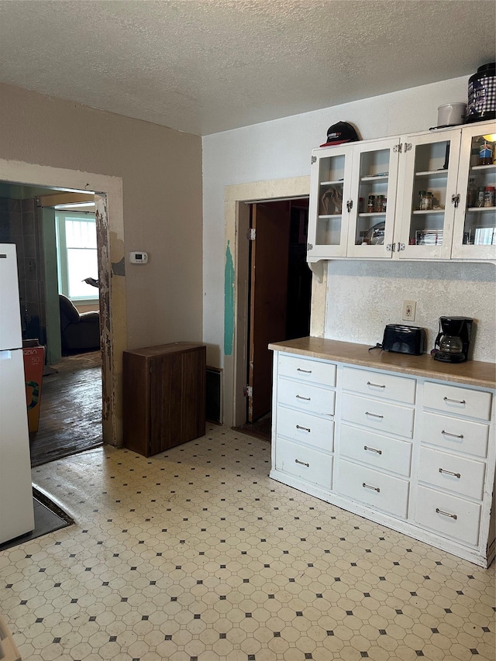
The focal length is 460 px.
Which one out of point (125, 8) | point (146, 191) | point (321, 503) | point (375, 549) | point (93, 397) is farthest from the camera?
point (93, 397)

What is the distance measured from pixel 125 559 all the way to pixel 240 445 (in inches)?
60.7

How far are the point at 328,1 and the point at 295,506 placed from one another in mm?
2604

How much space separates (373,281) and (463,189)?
0.84 metres

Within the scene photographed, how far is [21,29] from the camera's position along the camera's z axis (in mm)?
2139

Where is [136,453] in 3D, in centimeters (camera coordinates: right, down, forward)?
(-86, 95, 357)

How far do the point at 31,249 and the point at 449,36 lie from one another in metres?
5.62

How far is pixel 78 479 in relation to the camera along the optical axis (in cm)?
315

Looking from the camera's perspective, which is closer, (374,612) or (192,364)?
(374,612)

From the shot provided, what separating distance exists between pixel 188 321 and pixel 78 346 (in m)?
3.82

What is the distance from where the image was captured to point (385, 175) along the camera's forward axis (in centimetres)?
275

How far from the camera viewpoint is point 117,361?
143 inches

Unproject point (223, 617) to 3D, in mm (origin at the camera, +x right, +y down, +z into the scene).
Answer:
(-103, 1218, 1963)

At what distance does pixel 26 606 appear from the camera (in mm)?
2014

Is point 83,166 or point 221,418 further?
point 221,418

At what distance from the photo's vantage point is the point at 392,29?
2104mm

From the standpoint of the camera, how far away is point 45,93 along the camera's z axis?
300cm

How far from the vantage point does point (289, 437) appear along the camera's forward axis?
3.09m

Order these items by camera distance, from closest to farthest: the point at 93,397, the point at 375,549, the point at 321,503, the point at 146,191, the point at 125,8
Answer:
the point at 125,8, the point at 375,549, the point at 321,503, the point at 146,191, the point at 93,397

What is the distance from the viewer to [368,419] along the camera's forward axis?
8.80 ft

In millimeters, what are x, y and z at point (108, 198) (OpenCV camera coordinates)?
(-1035, -980, 3447)

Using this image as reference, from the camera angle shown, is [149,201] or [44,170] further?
[149,201]

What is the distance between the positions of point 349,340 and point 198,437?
154cm
